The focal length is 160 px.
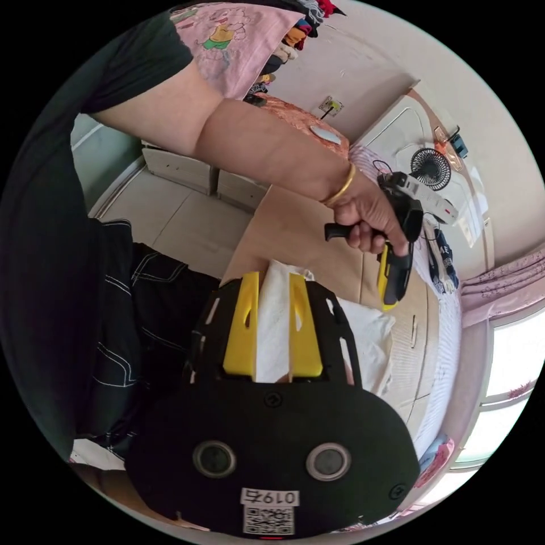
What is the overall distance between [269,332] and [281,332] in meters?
0.027

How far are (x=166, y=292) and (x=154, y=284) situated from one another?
0.041 meters

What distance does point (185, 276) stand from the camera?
39.2cm

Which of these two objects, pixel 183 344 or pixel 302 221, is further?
pixel 302 221

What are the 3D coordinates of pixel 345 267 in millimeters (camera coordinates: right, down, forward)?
(232, -35, 485)

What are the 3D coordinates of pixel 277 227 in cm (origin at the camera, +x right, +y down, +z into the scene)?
(1.2, -13.5, 42.2)

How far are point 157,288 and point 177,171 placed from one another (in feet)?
4.384

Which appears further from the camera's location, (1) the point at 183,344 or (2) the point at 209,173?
(2) the point at 209,173

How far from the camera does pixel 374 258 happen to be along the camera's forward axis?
56.4cm

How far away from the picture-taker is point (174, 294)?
35.5 cm

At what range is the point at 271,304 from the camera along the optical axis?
359 millimetres

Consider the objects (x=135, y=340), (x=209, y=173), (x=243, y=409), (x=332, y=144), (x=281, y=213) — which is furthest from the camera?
(x=209, y=173)

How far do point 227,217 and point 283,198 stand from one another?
1018 mm

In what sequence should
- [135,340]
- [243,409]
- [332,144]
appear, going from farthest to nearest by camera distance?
[332,144] > [135,340] > [243,409]

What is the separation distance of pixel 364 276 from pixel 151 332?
0.668 meters

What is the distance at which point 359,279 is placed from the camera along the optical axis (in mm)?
499

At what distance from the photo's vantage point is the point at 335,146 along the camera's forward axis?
2.518 feet

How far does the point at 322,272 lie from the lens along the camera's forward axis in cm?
44.4

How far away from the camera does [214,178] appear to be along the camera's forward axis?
1.117 metres

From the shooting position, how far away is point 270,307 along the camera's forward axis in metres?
0.358

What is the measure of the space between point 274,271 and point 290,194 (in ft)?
0.881

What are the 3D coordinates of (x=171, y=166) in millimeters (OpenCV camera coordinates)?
(-903, -977, 1032)

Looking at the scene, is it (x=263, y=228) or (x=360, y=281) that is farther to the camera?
(x=360, y=281)
